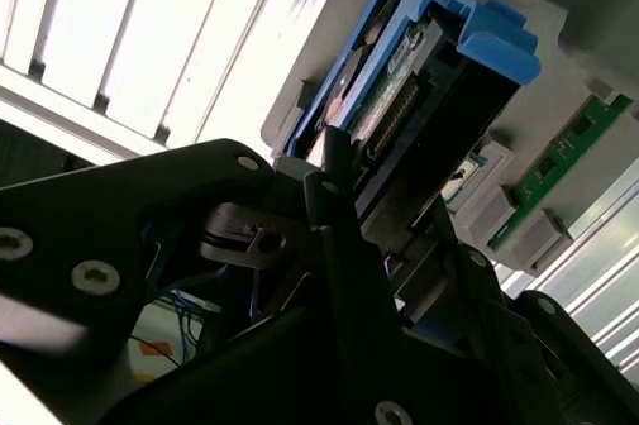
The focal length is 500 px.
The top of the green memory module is 1 in above the table.
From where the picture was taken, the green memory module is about 11 in away.
